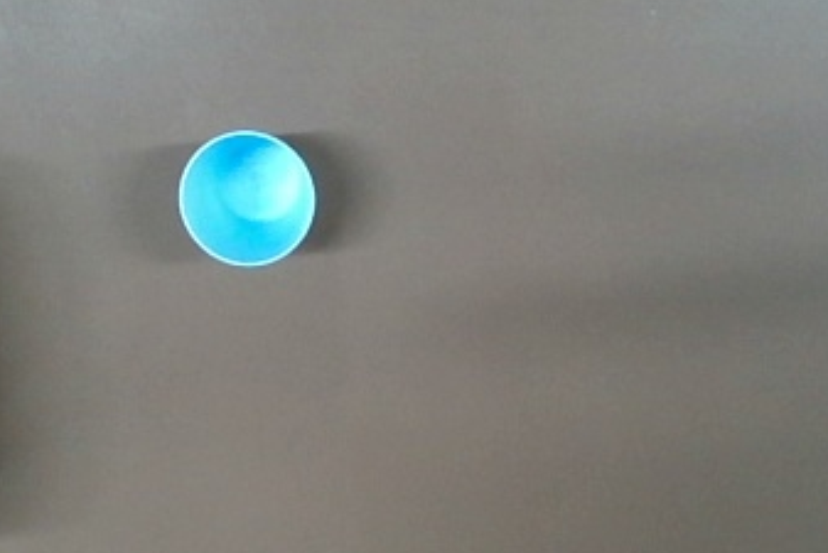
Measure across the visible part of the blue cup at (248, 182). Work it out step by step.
Real size ≈ 8.5 cm
Edges: (248, 131), (248, 266)
Size in the image = 266 - 131 = 135 px
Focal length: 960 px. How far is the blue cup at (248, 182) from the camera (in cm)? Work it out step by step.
Depth = focal length * real size / size in the image = 960 * 8.5 / 135 = 60.4 cm
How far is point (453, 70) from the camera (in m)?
0.601
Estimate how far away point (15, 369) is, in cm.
64.9
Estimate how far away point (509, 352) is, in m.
0.640
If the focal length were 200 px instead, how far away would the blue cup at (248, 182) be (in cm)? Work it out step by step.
Depth = focal length * real size / size in the image = 200 * 8.5 / 135 = 12.6 cm
